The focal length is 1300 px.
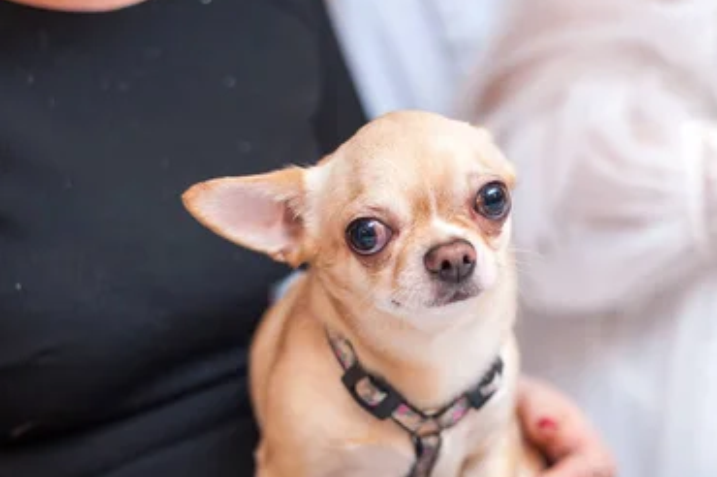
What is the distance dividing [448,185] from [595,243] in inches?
18.5

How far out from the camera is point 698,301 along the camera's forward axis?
1.05 m

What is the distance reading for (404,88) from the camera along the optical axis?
1344 mm

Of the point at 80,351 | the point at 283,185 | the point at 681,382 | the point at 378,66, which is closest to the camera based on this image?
the point at 283,185

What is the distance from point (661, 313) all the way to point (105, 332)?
0.49 meters

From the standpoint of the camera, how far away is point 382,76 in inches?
52.5

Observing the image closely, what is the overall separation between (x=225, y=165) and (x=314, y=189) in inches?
9.0

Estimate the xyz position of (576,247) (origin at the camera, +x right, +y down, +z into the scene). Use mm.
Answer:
(177, 7, 1049)

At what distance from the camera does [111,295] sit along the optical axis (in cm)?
81

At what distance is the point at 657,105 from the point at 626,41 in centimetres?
6

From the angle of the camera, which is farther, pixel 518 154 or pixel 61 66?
pixel 518 154

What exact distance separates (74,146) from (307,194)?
0.23 meters

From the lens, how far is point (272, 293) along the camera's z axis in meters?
0.95

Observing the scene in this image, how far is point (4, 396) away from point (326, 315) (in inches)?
9.5

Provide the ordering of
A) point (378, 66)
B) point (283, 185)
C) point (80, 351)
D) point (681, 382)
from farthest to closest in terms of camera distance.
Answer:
point (378, 66) > point (681, 382) > point (80, 351) > point (283, 185)

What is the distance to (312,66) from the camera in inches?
37.1

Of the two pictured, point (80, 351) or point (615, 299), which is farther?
point (615, 299)

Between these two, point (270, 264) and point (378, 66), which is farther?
point (378, 66)

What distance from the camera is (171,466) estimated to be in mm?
850

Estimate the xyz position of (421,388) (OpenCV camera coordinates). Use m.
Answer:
(0.03, 0.08, 0.66)

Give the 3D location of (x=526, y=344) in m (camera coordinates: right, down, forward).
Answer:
(0.15, 0.09, 1.14)

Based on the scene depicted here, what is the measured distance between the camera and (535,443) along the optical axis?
883 millimetres

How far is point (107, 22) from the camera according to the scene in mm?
844
